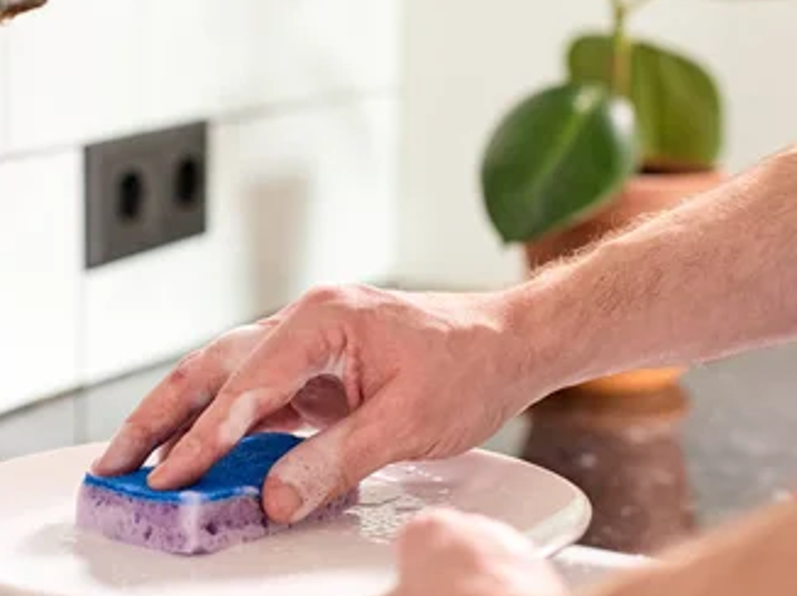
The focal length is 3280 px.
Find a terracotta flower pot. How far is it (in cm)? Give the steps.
Position in the image: (607, 223)
Edges: (605, 392), (639, 174)
Size in the image = √((639 − 605)² + (392 − 174)²) = 221 px
True size ≈ 12.8 cm
Distance = focal length × true size / size in the image = 3280 × 12.8 / 221 = 190.0 cm
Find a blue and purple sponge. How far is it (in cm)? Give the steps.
Position in the image: (196, 504)
Edges: (79, 523), (355, 494)
Size in the image = √((355 − 79)² + (523 − 494)²) = 278 px
True size ≈ 10.9 cm
Distance = focal length × true size / size in the image = 3280 × 10.9 / 278 = 128.6 cm
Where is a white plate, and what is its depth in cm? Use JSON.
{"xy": [223, 585], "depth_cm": 123.6}
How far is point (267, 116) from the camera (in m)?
2.021
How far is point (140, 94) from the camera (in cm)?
185.9
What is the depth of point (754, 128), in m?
2.131
